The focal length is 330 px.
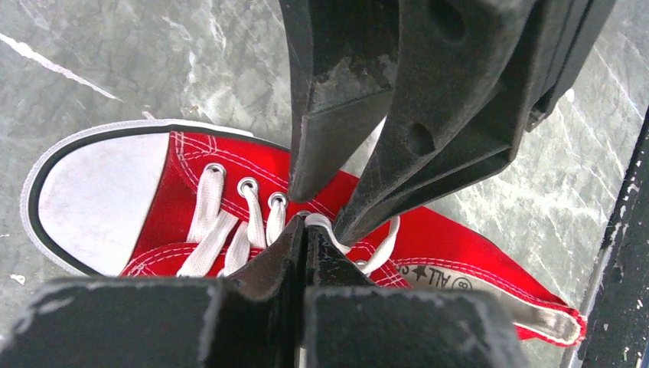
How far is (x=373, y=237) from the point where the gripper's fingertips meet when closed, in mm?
32

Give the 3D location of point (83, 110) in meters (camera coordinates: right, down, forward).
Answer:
(-0.127, -0.040, 0.172)

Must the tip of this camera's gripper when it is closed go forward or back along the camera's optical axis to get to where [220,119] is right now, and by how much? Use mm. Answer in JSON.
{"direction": "forward", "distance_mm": 39}

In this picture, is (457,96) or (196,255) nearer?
(457,96)

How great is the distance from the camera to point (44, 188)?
0.412 ft

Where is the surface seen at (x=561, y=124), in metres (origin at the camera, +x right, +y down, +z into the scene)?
(0.179, -0.046, 0.247)

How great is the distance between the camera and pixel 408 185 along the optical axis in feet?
0.37

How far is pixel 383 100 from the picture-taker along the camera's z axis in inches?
5.23

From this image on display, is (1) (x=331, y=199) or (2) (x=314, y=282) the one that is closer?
(2) (x=314, y=282)

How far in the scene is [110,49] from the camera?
0.18 m

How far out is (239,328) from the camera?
0.137ft

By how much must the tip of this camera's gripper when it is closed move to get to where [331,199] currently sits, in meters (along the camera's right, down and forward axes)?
(0.010, -0.011, 0.012)

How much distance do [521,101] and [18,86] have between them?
22.2 cm

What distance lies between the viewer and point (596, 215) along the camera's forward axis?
9.77 inches

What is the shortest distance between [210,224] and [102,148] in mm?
53

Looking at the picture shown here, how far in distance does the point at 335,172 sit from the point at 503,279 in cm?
9.8

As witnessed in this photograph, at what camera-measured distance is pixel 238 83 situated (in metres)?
0.19

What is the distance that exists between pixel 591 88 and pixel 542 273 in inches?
5.95

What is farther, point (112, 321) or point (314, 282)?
point (314, 282)

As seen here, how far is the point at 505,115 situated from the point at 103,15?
0.673ft

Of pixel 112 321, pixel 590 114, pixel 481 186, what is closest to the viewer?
pixel 112 321

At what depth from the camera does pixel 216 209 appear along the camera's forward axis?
146 millimetres

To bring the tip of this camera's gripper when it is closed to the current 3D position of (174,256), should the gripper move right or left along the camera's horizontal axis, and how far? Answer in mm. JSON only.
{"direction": "left", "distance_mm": 56}

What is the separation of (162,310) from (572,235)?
29.0 centimetres

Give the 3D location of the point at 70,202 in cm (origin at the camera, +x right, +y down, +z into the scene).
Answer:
(-9.9, 0.6, 12.7)

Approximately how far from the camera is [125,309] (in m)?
0.03

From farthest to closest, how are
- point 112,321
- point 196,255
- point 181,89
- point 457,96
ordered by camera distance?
point 181,89
point 196,255
point 457,96
point 112,321
